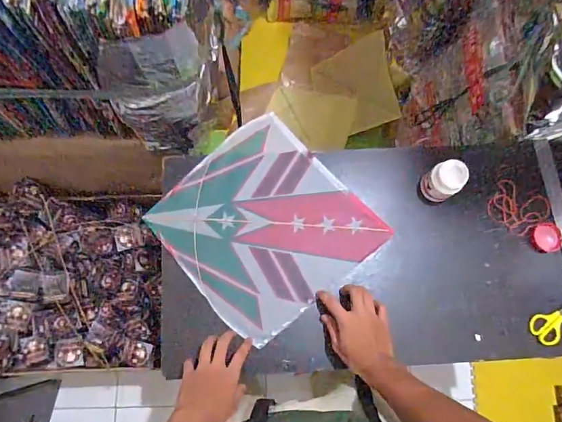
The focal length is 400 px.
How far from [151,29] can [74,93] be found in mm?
220

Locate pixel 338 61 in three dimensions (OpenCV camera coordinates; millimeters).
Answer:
(210, -543, 1484)

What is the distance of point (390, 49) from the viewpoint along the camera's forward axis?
1362 millimetres

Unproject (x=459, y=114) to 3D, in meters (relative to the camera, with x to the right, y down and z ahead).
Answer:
(0.448, -0.242, 1.017)

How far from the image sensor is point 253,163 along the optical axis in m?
0.759

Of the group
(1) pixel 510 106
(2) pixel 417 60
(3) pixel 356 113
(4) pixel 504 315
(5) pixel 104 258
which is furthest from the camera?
(3) pixel 356 113

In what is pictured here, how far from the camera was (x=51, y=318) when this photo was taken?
91.6cm

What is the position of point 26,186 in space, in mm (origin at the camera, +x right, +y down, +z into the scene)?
(-615, -58, 980)

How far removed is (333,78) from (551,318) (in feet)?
3.587

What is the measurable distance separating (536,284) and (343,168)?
0.410 metres

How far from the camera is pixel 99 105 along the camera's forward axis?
0.666 m

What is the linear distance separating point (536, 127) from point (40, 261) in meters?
1.124

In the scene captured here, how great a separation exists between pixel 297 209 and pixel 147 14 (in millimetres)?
392

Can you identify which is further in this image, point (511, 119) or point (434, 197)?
point (511, 119)

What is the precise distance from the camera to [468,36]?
3.245 feet

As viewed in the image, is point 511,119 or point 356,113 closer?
point 511,119

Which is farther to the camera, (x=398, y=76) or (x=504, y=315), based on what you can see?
(x=398, y=76)

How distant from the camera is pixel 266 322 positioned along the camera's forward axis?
2.287 ft

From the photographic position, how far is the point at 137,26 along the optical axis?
0.497m

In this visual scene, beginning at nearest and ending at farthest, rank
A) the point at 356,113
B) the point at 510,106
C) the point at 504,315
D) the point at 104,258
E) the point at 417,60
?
the point at 504,315 < the point at 510,106 < the point at 104,258 < the point at 417,60 < the point at 356,113

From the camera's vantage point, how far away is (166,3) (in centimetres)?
49.1

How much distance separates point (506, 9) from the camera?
2.824ft

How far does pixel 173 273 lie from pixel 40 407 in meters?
0.952
